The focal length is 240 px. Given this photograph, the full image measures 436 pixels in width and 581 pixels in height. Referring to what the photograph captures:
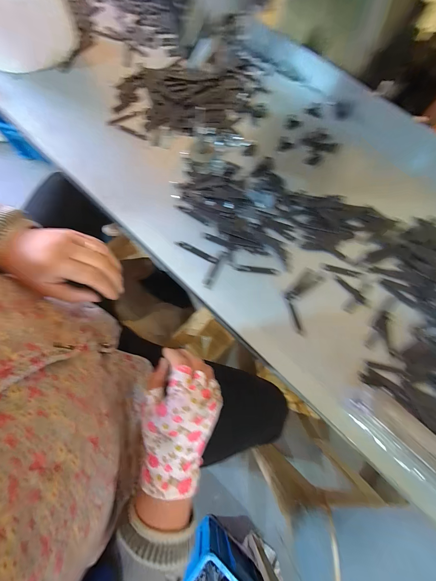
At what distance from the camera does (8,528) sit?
5.18 inches

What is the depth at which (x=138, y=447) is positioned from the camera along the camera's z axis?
336 mm

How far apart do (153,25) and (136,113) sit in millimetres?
216

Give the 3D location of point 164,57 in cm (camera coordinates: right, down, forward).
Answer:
(-9.1, -39.8, 41.0)

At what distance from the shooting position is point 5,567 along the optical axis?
0.122 meters

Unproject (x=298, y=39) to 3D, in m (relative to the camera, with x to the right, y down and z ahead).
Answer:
(0.126, -0.395, 0.378)

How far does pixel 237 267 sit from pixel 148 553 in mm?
295

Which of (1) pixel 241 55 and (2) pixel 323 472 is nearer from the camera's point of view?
(1) pixel 241 55

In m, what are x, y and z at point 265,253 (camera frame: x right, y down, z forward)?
(0.062, -0.049, 0.311)

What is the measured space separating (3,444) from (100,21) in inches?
25.60

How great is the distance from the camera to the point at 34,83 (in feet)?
1.256

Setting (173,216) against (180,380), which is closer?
(180,380)

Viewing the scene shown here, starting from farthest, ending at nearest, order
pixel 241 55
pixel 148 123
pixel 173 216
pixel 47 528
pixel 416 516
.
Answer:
pixel 416 516 > pixel 241 55 > pixel 148 123 > pixel 173 216 > pixel 47 528

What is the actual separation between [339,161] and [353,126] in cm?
7.6

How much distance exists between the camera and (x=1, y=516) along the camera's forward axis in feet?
0.436

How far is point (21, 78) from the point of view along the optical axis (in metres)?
0.388

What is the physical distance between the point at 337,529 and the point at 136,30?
1.007 m

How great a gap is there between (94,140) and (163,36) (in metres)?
0.254

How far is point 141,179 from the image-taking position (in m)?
0.338

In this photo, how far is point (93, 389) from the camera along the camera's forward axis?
24.4cm

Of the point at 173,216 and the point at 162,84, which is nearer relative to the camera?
the point at 173,216

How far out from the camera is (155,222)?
31.8 cm

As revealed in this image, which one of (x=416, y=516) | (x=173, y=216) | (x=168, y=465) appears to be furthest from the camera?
(x=416, y=516)
